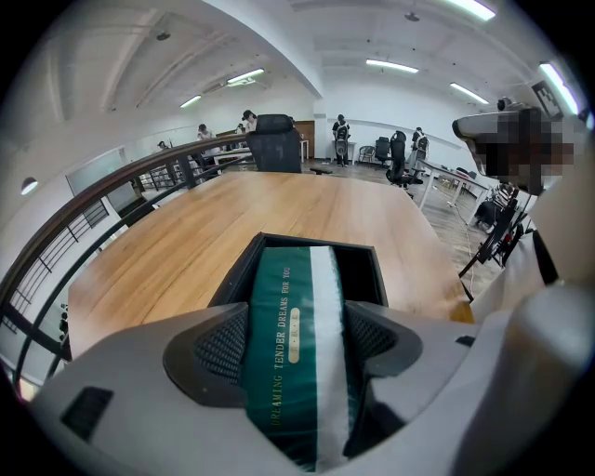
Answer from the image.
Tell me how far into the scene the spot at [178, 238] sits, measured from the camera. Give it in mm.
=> The depth is 294 mm.
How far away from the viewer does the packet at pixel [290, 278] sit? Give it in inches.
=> About 3.8 in from the camera.
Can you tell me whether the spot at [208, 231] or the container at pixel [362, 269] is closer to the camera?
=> Closer: the container at pixel [362, 269]
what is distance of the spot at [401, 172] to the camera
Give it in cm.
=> The camera is 172.4 cm from the spot at [401, 172].
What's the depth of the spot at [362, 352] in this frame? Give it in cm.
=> 6.3 cm.
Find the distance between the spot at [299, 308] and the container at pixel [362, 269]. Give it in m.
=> They're about 0.087 m apart.
